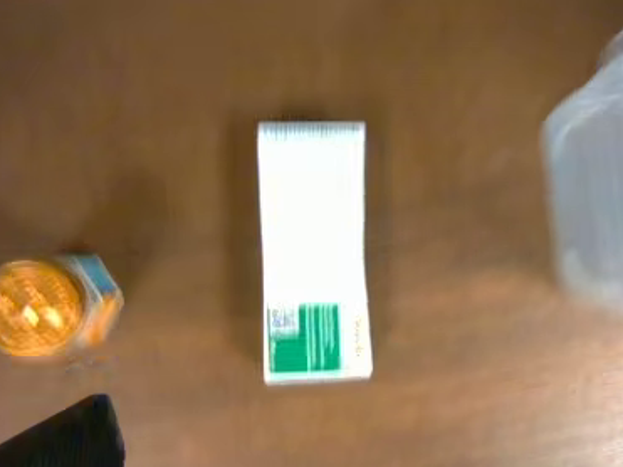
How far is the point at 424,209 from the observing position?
0.944 feet

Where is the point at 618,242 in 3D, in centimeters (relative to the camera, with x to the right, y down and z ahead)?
(12.5, 0.4, 20.7)

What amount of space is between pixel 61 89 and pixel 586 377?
1.036 ft

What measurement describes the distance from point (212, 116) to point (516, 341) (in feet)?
0.66

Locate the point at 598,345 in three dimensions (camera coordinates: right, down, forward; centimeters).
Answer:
(15.9, 6.2, 28.4)

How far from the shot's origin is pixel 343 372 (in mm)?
256

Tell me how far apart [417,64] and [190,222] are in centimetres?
14.6

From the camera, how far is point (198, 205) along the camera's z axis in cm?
28.9

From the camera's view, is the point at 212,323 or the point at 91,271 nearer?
the point at 91,271

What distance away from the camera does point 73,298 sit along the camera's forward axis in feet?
0.79

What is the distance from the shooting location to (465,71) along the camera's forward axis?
291 millimetres

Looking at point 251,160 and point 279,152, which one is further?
point 251,160

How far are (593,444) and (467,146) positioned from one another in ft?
0.59

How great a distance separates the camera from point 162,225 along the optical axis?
289 millimetres

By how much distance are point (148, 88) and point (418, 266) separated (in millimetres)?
167

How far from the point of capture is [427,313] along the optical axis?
286 mm

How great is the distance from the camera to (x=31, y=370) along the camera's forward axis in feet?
0.94

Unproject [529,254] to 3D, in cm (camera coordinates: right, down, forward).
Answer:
(12.0, 1.2, 28.6)

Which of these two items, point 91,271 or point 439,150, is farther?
point 439,150

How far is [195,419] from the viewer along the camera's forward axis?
0.28 meters

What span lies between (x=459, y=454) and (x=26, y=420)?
21.8 centimetres
